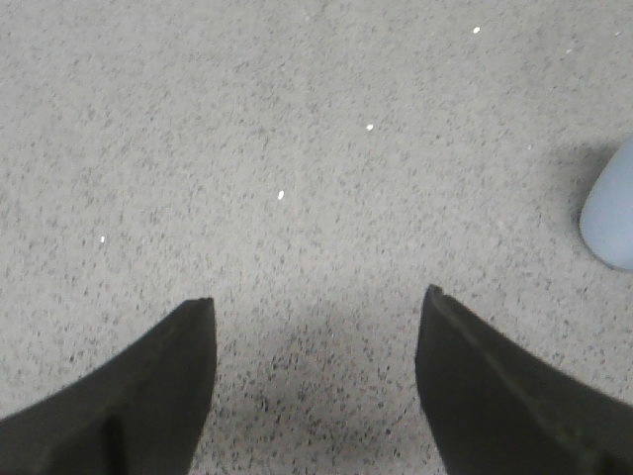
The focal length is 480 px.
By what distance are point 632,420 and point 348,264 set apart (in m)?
0.23

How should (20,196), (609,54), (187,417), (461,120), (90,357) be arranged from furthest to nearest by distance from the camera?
(609,54)
(461,120)
(20,196)
(90,357)
(187,417)

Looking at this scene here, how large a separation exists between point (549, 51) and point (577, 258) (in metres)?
0.18

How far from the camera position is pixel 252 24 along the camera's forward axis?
0.39 metres

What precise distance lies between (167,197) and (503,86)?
0.844 ft

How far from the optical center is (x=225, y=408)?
0.26 meters

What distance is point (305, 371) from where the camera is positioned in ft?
0.88

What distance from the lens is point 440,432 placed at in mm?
103

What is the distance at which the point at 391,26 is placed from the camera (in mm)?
394

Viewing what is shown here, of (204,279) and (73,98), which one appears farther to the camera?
(73,98)

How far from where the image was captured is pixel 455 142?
0.34 meters

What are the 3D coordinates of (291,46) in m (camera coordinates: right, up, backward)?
(-0.020, 0.133, -0.382)

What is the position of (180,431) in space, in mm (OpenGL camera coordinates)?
(-26, -41, -94)

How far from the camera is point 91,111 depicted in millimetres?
348

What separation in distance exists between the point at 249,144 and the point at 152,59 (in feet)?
0.36

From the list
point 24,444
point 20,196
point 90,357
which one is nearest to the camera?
point 24,444

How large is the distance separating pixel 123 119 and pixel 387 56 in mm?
202

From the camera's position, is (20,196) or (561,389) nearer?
(561,389)

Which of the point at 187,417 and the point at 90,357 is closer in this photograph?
the point at 187,417

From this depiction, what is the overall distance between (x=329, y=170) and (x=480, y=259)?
112 mm

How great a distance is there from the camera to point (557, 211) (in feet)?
1.04

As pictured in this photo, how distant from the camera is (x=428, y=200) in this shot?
320mm

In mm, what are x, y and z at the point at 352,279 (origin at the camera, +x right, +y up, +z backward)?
(21, -39, -293)
